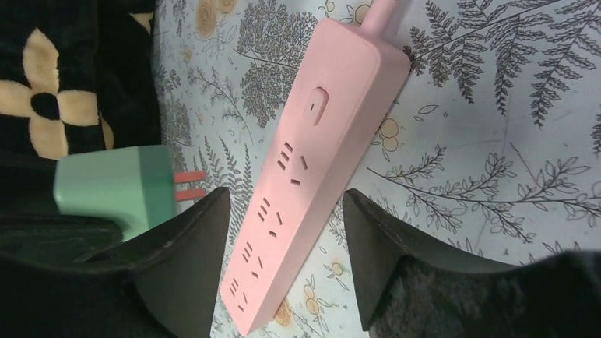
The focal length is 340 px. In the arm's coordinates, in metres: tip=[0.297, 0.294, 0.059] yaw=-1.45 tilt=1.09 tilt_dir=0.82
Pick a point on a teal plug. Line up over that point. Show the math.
Teal plug: at (114, 185)
Where the gripper would land: (335, 186)
Offset right in the picture ≈ -0.033 m
Offset up in the picture ≈ 0.008 m
Picture right, in the arm's axes = (cos(yaw), sin(yaw)) = (cos(-1.45), sin(-1.45)) = (0.121, -0.993)
Picture up, in the arm's axes = (-sin(yaw), cos(yaw)) = (0.993, 0.121)
Move = offset right · picture right + offset up · picture up = -0.033 · (0.121, -0.993) + 0.008 · (0.993, 0.121) = (0.004, 0.034) m
New position = tip + move = (0.297, 0.294) + (0.004, 0.034) = (0.301, 0.328) m
Length of the move = √(0.004² + 0.034²) = 0.034 m
Lined up already (within 0.02 m)? 0.034 ≥ 0.02, so no
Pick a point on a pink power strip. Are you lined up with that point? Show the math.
Pink power strip: at (352, 75)
Where the gripper would land: (335, 186)
Offset right in the picture ≈ 0.015 m
Offset up in the picture ≈ 0.053 m
Picture right, in the arm's axes = (cos(yaw), sin(yaw)) = (cos(-1.45), sin(-1.45)) = (0.121, -0.993)
Picture up, in the arm's axes = (-sin(yaw), cos(yaw)) = (0.993, 0.121)
Move = offset right · picture right + offset up · picture up = 0.015 · (0.121, -0.993) + 0.053 · (0.993, 0.121) = (0.054, -0.008) m
New position = tip + move = (0.297, 0.294) + (0.054, -0.008) = (0.351, 0.286) m
Length of the move = √(0.054² + (-0.008)²) = 0.055 m
Lined up (within 0.02 m)? 0.055 ≥ 0.02, so no
